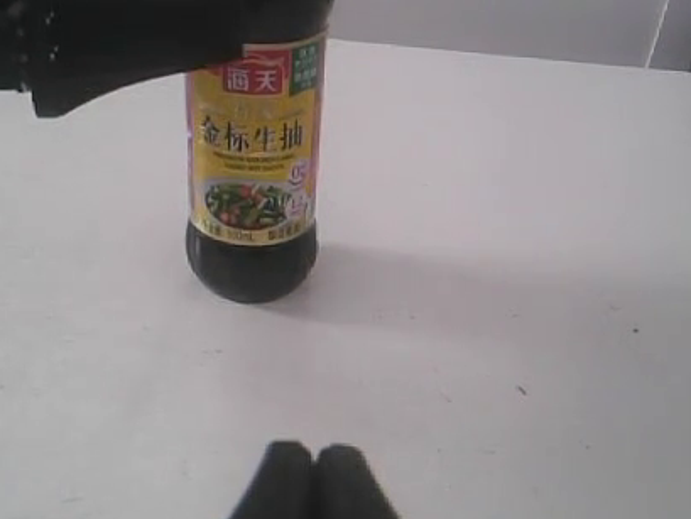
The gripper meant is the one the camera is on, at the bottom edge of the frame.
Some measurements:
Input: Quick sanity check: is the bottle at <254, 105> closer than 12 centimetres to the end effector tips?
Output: No.
